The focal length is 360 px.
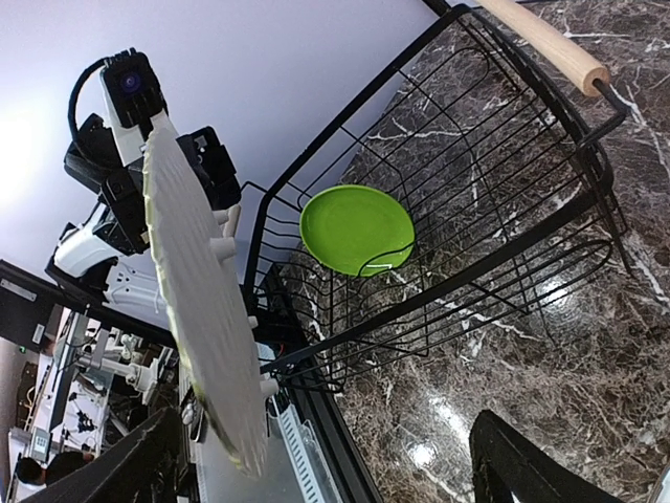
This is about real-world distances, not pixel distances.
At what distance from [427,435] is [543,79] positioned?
1.126 ft

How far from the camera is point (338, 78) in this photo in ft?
2.242

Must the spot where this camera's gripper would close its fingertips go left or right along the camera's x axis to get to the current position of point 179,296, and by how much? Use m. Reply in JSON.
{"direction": "left", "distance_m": 0.042}

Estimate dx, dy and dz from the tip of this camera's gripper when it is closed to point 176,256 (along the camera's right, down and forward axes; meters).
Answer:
(-0.045, -0.051, 0.008)

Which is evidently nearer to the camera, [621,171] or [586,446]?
[586,446]

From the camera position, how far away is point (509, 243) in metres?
0.184

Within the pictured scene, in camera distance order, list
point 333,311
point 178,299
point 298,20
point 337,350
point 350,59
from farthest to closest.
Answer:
point 350,59 > point 298,20 > point 333,311 > point 337,350 > point 178,299

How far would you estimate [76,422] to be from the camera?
2559 mm

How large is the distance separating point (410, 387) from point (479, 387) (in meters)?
0.091

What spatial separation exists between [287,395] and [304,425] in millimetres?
81

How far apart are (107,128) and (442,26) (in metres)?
0.370

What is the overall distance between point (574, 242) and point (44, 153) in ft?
2.827

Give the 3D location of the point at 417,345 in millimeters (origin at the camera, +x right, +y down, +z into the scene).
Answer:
(107, 109, 401)

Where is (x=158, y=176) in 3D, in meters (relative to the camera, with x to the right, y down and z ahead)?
(-0.054, -0.025, 0.107)

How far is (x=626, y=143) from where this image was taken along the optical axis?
26.0 centimetres

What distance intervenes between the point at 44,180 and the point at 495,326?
31.99 inches

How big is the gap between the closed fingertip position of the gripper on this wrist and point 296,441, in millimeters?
464

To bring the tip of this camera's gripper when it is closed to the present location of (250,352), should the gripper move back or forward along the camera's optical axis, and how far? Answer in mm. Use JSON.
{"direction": "forward", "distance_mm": 58}

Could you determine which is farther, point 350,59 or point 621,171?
point 350,59

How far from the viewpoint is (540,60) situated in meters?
0.389

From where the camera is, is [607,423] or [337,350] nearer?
[607,423]

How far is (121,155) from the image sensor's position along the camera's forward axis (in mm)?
232

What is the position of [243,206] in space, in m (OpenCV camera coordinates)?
(-0.170, -0.093, 0.728)

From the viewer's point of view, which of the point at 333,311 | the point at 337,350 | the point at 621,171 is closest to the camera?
the point at 621,171

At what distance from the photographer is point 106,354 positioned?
1143mm

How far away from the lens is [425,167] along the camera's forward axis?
520 millimetres

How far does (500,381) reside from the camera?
29.6cm
